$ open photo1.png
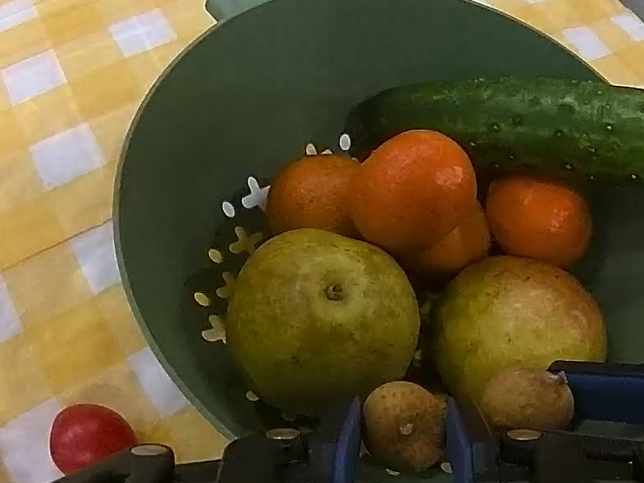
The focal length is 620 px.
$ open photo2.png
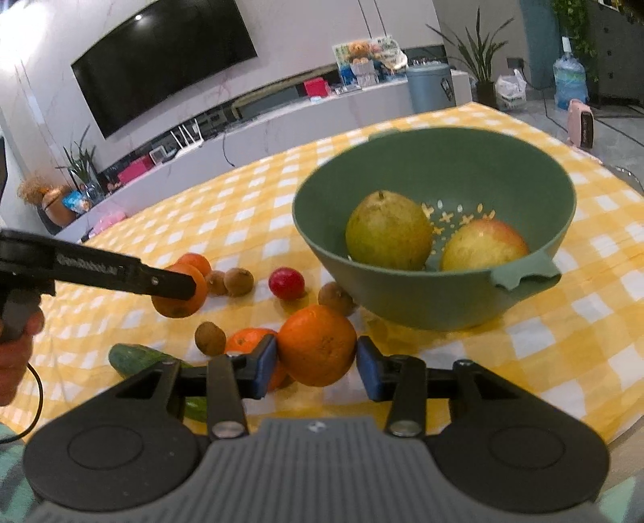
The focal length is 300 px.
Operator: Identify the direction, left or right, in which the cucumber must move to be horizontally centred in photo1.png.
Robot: left
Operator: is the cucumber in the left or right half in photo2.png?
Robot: left
